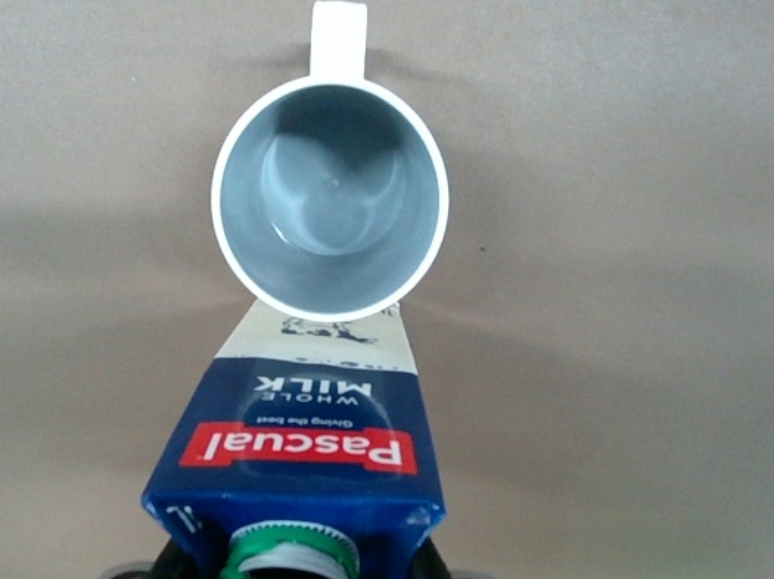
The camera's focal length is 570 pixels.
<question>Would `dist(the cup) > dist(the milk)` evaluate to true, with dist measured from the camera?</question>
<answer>Yes</answer>
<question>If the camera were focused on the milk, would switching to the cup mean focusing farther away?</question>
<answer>Yes</answer>
